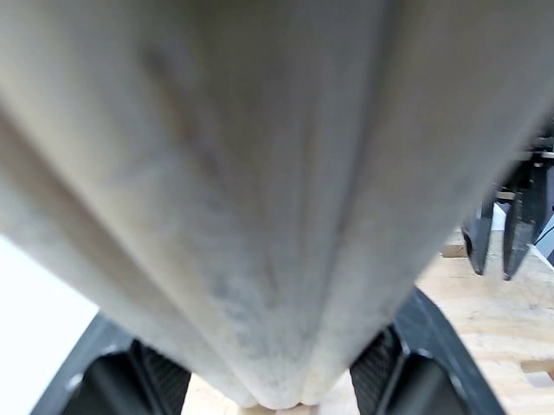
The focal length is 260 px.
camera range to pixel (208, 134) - 3.6 centimetres.
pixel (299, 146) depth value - 3.6 centimetres.
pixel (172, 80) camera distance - 3.5 centimetres.
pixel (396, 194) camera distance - 3.9 centimetres.
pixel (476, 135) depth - 3.7 centimetres.
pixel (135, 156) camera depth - 3.7 centimetres.
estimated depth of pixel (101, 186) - 3.8 centimetres.
